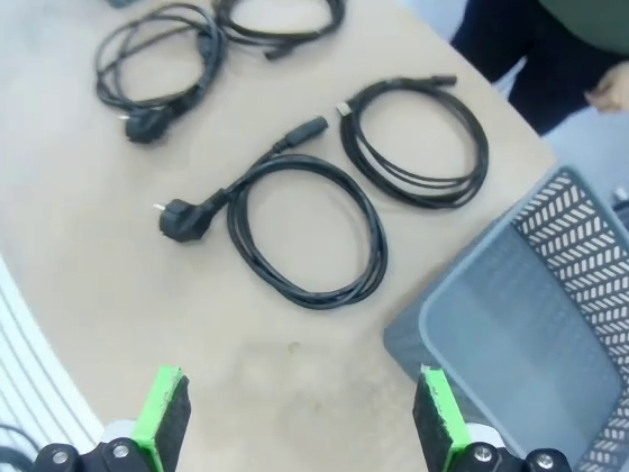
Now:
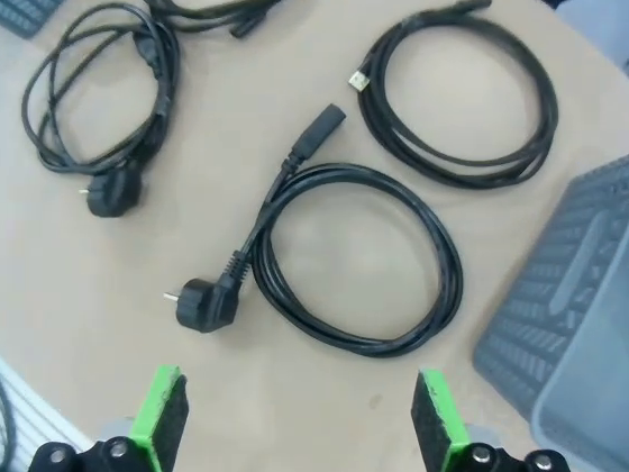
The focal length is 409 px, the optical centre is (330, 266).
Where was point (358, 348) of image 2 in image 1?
[291, 291]
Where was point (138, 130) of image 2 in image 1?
[178, 93]
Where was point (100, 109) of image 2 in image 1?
[155, 73]
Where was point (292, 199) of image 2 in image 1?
[273, 171]
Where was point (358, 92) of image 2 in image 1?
[342, 116]
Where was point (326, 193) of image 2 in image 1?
[298, 176]
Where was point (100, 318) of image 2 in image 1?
[91, 216]
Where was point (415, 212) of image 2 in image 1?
[359, 204]
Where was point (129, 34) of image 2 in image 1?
[194, 31]
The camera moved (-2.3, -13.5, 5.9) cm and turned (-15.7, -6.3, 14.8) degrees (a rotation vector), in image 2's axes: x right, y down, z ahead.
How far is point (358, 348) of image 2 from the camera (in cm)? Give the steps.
Match in image 1: (291, 291)
Lens distortion: small
With the camera's turn undone = (291, 291) rotated by (15.7, 6.3, -14.8) degrees = (329, 182)
Shift in y = 182 − 348 = -166 px
Pixels from centre = 182 − 266 = -84 px
Depth = (focal length × move down − pixels from centre × move ahead) ÷ shift = (409 × (-13.5) − (-84) × 5.9) ÷ (-166) = (-5521.5 − (-495.6)) ÷ (-166) = -5025.9 ÷ (-166) = 30.3 cm
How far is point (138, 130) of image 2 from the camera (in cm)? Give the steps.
Match in image 1: (178, 93)
Lens distortion: too large to triangulate
Depth by eye ≈ 28.6 cm
